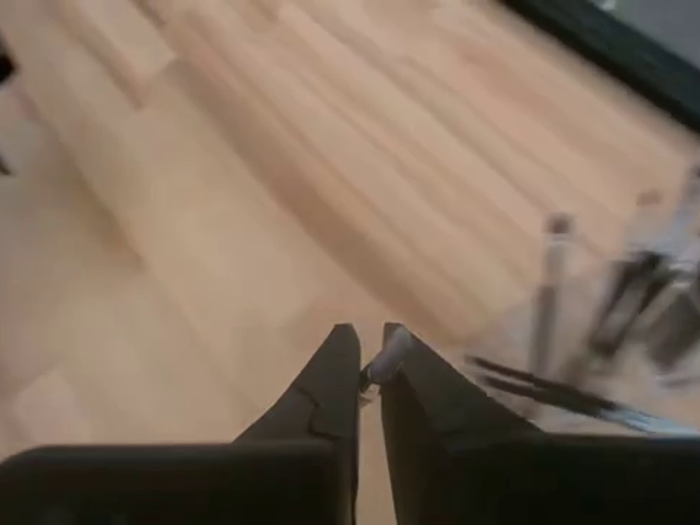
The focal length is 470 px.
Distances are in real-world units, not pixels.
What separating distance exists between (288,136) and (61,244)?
0.673ft

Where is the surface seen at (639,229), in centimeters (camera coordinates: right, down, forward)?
(20.8, -2.4, 35.3)

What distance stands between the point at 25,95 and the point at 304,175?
11.34 inches

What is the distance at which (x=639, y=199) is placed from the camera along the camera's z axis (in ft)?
1.19

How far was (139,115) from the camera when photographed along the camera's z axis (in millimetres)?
410

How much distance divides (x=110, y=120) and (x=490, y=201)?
33.6cm

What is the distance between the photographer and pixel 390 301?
0.34 meters

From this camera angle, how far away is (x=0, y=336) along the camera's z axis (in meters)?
0.34

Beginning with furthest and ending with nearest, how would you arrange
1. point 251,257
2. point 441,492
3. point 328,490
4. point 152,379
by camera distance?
point 251,257
point 152,379
point 441,492
point 328,490

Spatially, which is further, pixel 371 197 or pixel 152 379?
pixel 371 197

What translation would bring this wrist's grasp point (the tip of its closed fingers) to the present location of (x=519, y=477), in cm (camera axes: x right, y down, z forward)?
(1.2, 0.1, -6.5)

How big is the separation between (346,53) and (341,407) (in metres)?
0.42

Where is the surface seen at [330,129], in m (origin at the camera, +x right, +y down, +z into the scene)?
(-0.017, -0.112, 0.397)

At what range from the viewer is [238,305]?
343 millimetres

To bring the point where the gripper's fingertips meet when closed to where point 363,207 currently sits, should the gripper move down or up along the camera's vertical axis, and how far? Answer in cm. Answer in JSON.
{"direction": "up", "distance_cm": 6.1}

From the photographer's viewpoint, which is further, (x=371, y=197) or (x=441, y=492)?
(x=371, y=197)

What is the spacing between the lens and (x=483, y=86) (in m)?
0.41

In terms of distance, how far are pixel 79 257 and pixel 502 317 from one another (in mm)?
325

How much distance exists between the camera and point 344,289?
345 millimetres

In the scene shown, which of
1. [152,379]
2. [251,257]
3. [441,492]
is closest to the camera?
[441,492]

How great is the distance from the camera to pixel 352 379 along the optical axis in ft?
0.25

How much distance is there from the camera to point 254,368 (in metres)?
0.33

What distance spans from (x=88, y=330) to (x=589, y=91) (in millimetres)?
441

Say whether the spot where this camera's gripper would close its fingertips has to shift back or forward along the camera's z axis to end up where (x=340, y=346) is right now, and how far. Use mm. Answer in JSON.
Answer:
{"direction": "back", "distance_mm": 18}

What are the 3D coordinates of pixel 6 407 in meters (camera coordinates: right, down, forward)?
(-0.247, 0.105, 0.321)

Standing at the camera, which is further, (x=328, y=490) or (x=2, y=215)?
(x=2, y=215)

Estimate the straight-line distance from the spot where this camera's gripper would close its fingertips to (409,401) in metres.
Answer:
0.04
